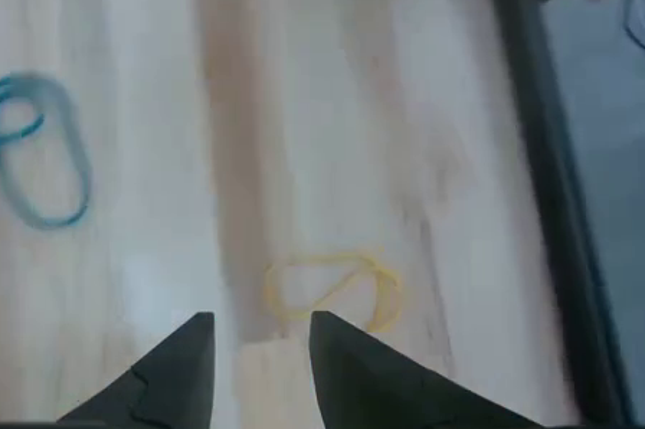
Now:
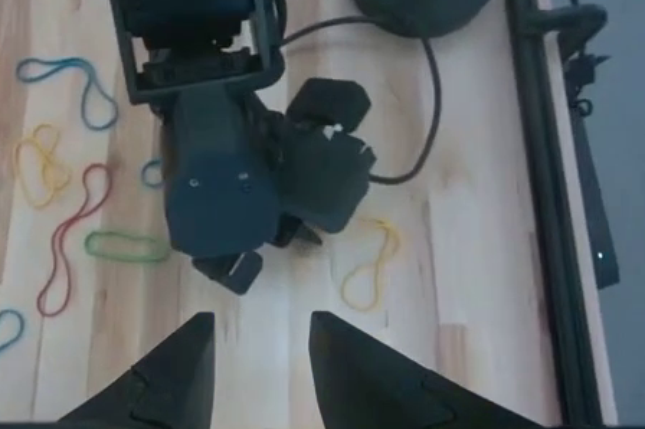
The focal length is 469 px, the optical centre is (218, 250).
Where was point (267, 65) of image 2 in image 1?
moved
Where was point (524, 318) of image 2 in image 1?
[551, 388]
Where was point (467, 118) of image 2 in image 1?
[455, 89]
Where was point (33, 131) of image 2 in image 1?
out of view
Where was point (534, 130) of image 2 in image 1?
[534, 112]
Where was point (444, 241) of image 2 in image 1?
[453, 284]
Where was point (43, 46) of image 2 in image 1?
out of view
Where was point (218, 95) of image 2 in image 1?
out of view
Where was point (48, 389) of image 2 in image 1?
out of view
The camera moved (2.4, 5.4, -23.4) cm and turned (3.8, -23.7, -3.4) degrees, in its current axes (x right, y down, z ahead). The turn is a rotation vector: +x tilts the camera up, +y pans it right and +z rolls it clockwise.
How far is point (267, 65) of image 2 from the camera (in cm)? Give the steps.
Same point in image 1: it moved, so can't triangulate
Estimated depth ≈ 24.6 cm
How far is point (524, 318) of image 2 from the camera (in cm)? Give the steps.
Same point in image 1: (551, 388)
Lens distortion: small
Without the rotation = (551, 388) rotated by (-3.8, 23.7, 3.4) degrees = (1006, 557)
Parallax in x = 1006 − 524 = 482 px
Pixels from centre = 1006 − 218 = 788 px
Depth = (focal length × move right − pixels from centre × move ahead) / parallax = (469 × 2.4 − 788 × (-23.4)) / 482 = (1125.6 − (-18439.2)) / 482 = 19564.8 / 482 = 40.6 cm
